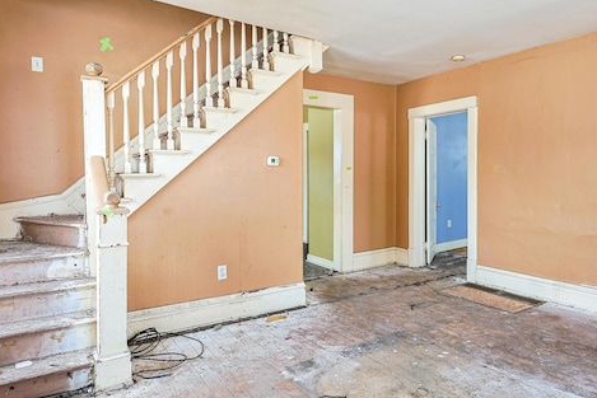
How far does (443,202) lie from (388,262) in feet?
4.99

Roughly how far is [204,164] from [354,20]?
174 cm

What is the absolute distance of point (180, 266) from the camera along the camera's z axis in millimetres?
3306

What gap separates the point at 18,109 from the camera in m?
3.37

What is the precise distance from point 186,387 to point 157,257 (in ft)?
3.64

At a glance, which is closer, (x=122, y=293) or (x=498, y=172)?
(x=122, y=293)

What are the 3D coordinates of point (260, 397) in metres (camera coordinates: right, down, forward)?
(-0.21, 1.13, 2.31)

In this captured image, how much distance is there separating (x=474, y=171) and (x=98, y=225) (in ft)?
12.5

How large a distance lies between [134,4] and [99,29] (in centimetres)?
41

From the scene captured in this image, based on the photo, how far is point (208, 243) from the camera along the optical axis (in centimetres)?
341

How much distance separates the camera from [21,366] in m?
2.36

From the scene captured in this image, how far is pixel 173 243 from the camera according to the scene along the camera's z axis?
3.27 meters

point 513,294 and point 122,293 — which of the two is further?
point 513,294

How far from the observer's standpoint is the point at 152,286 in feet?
10.5

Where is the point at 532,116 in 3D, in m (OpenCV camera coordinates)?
(2.41, -0.85, 3.75)

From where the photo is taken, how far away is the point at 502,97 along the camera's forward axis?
400 centimetres

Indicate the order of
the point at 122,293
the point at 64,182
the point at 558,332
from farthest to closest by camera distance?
the point at 64,182, the point at 558,332, the point at 122,293

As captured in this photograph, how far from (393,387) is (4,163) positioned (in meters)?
3.43

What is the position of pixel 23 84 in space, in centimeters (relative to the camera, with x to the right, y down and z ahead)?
(-226, -96, 338)

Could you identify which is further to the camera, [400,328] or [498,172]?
[498,172]

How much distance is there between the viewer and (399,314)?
139 inches

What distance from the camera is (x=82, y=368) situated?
2.40m

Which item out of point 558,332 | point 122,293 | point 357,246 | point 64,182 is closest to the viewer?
point 122,293
